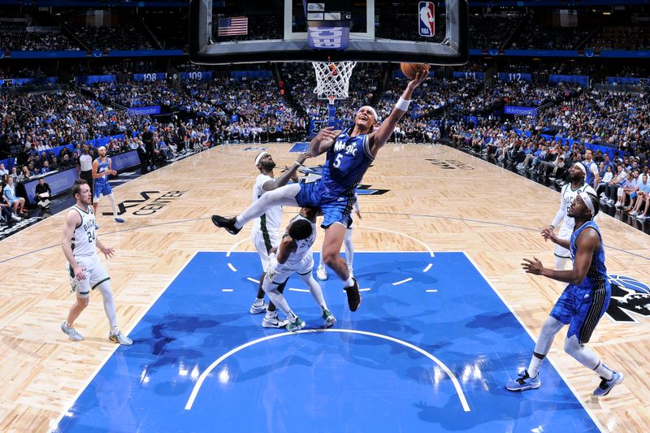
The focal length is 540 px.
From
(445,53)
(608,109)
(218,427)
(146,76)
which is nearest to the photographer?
(218,427)

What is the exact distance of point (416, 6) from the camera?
703cm

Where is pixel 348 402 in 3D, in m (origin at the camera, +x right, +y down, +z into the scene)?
(0.22, 1.68, 4.88)

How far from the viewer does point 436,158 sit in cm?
2312

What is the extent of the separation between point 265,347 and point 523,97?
33.8 meters

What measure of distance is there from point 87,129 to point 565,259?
19.7m

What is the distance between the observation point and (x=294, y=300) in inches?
287

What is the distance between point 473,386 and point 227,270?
4.54 metres

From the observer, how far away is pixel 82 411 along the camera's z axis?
15.6 feet

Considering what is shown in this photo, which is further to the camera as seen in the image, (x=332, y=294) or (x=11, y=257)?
(x=11, y=257)

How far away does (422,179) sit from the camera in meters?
17.4

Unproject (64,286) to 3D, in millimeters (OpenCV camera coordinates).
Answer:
(-3785, 1016, 7844)

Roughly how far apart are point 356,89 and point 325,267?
1262 inches

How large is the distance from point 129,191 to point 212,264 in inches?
311

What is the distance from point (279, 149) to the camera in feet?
87.2

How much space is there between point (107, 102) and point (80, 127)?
11315 mm

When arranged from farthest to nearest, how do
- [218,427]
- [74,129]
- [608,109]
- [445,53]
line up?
1. [608,109]
2. [74,129]
3. [445,53]
4. [218,427]

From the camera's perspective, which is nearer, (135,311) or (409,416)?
(409,416)

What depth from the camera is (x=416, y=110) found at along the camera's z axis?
36.9m

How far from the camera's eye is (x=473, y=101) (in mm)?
37562

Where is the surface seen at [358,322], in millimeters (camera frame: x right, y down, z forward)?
(413, 1294, 6609)

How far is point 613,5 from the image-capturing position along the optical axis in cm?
3644

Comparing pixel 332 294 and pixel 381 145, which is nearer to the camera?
pixel 381 145
